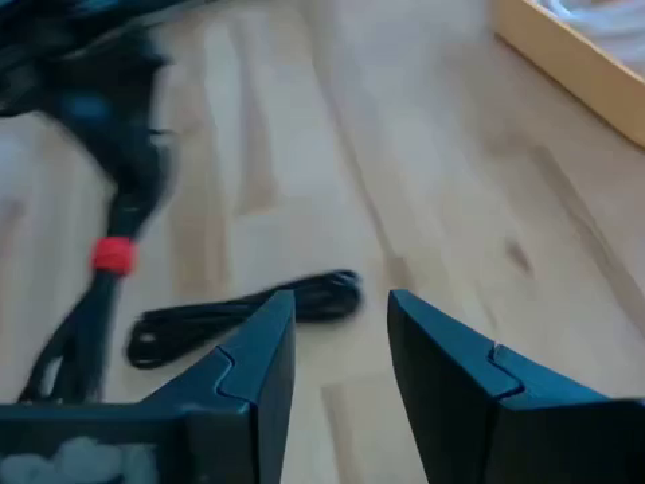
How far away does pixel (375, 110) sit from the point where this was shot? Roughly 33.0 centimeters.
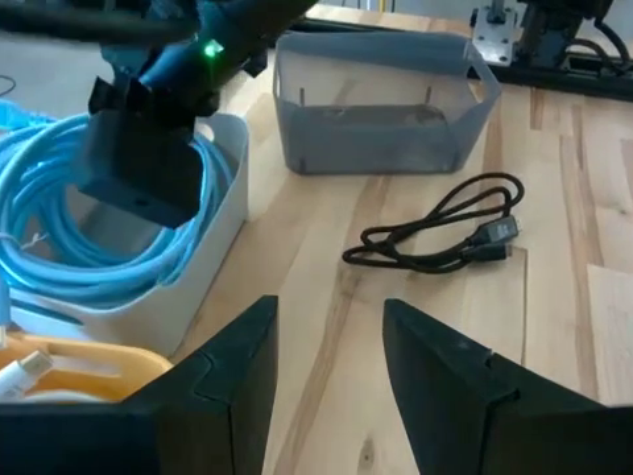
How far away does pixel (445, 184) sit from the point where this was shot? Roughly 41.4 centimeters.
